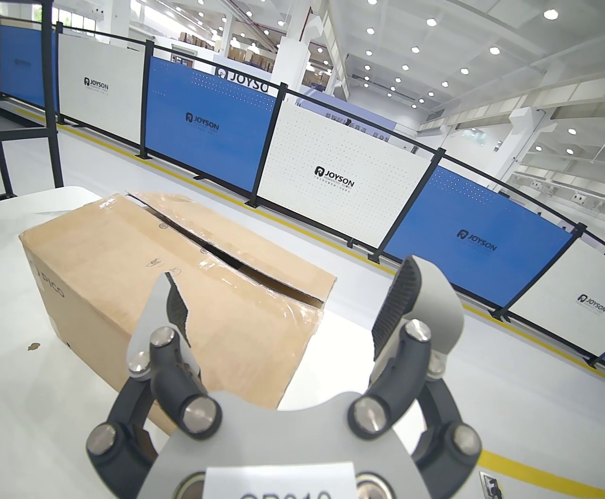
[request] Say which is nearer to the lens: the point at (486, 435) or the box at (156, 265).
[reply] the box at (156, 265)
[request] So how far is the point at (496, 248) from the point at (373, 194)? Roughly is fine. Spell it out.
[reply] one hundred twenty-six centimetres
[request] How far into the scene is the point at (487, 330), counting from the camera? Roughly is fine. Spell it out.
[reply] two hundred two centimetres
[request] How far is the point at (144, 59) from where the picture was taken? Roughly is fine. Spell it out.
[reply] two hundred eleven centimetres
